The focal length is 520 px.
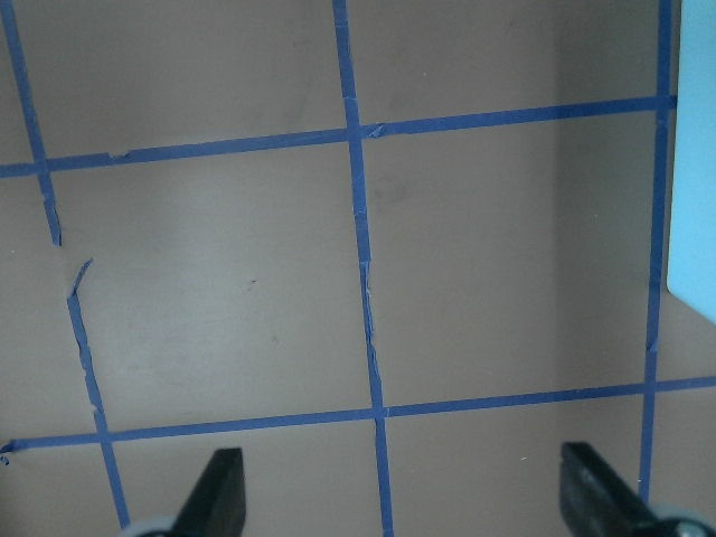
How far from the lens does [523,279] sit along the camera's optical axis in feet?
1.43

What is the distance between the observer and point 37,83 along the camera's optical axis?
392mm

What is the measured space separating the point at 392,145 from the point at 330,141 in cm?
4.8

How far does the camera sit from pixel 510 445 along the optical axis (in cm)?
47.4

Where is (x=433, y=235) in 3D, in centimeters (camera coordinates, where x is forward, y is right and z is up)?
(42.5, 6.0, 2.7)

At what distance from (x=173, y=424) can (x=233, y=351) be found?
91 mm

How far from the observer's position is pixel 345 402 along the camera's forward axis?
0.46 meters

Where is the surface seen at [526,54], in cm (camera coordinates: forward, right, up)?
(39.0, 12.5, 16.1)

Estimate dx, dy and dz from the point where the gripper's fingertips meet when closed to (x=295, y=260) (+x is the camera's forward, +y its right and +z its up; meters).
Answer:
(0.269, -0.065, 0.065)

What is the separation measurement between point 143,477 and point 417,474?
0.831 feet

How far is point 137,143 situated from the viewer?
0.40 m

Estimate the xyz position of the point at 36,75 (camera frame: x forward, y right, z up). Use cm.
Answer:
(39.1, -24.5, 14.6)

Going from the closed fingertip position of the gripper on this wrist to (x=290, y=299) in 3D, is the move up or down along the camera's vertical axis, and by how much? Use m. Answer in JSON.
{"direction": "up", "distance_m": 0.032}

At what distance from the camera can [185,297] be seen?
436 millimetres

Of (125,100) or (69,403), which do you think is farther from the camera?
(69,403)

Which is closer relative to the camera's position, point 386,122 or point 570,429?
point 386,122

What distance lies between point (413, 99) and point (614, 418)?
0.33m

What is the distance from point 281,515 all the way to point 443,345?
0.23 metres

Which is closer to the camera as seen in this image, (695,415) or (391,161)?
(391,161)

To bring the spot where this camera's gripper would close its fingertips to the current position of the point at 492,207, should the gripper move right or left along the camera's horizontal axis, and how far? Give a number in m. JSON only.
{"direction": "right", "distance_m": 0.095}

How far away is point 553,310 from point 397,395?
0.501 feet

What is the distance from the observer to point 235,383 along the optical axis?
0.46 m

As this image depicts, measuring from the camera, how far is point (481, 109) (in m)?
0.40

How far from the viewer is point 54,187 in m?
0.41

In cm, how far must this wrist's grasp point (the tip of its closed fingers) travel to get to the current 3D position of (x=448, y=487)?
36.3
